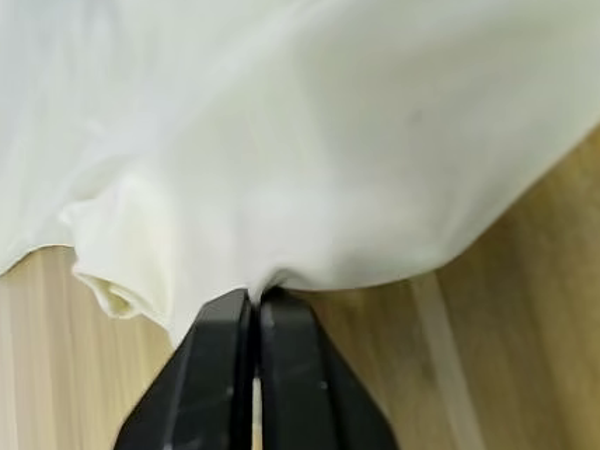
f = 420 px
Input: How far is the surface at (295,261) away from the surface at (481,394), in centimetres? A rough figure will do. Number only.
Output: 5
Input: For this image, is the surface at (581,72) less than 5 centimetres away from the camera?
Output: No
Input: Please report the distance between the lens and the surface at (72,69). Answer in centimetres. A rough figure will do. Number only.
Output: 20
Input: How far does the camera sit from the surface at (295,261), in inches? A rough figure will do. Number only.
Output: 4
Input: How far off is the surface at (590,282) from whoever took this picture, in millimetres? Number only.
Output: 81
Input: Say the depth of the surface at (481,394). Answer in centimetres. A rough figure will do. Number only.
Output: 9
